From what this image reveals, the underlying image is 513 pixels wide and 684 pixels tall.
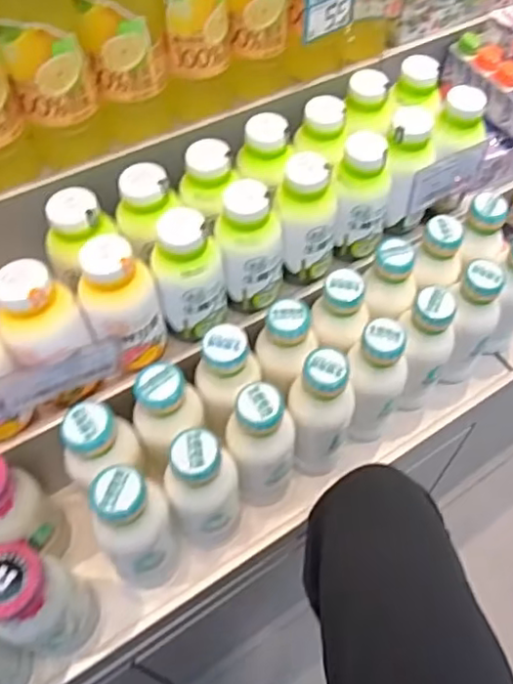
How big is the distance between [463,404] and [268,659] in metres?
0.60

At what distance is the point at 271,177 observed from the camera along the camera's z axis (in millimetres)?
604

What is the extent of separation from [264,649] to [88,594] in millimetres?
581

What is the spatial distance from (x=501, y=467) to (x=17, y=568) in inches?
43.63

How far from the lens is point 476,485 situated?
4.416ft

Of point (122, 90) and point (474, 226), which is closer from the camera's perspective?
point (122, 90)

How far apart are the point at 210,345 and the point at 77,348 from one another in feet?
0.36

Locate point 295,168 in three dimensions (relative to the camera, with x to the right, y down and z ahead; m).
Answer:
(0.034, -0.154, 0.541)

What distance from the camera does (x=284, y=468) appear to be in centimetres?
62.1

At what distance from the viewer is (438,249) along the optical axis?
2.099ft

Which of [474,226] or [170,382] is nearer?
[170,382]

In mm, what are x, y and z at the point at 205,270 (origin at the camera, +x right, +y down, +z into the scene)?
(-43, -64, 548)

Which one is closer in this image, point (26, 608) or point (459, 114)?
point (26, 608)

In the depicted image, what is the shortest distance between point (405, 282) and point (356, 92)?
0.20m

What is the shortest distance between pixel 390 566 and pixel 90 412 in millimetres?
276

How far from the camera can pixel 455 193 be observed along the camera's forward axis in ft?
2.21

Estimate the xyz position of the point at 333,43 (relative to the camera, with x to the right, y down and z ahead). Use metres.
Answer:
(0.083, -0.324, 0.641)

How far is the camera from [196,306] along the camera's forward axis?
565 mm

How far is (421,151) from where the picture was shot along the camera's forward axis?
595mm

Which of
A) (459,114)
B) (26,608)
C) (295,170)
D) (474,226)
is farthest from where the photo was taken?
(474,226)

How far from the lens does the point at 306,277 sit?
64.2cm

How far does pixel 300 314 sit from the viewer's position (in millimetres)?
568

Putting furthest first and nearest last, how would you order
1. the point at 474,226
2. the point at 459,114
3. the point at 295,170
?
the point at 474,226 → the point at 459,114 → the point at 295,170
